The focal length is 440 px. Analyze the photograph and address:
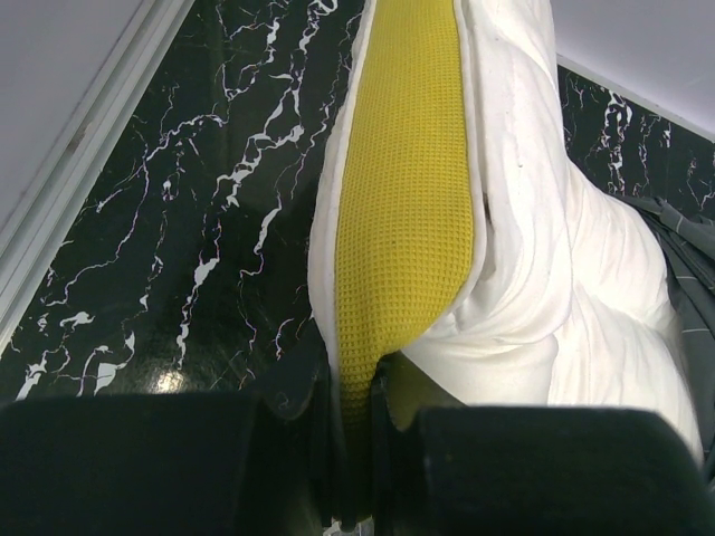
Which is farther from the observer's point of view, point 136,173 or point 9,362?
point 136,173

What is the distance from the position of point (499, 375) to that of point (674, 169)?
58.9 centimetres

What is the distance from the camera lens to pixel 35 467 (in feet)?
0.098

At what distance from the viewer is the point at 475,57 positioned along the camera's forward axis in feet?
0.426

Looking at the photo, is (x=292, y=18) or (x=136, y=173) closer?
(x=136, y=173)

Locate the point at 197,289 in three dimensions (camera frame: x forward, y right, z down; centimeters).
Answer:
(36.7, -13.7, 1.5)

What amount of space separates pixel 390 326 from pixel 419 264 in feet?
0.052

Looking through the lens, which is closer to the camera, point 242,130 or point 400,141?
point 400,141

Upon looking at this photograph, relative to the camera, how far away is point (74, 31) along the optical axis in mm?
370

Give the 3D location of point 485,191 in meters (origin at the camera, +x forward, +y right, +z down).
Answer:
(0.113, 0.033, -0.021)

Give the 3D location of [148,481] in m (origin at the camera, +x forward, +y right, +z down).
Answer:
(0.029, -0.014, 0.014)

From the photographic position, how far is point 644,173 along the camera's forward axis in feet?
1.785

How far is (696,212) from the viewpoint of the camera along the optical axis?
55.2 centimetres

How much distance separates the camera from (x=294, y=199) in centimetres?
41.0

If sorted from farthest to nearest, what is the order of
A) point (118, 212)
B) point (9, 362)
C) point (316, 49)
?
point (316, 49), point (118, 212), point (9, 362)

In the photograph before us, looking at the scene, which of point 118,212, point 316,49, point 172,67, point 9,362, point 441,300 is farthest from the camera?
point 316,49

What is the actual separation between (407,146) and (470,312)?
4.8cm

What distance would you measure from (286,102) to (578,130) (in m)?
0.356

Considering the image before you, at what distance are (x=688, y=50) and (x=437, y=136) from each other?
23.54 inches

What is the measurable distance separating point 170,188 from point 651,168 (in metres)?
0.569

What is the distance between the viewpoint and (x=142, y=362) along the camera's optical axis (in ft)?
1.122

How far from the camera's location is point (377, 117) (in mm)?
125

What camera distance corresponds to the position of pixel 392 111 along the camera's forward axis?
0.404ft
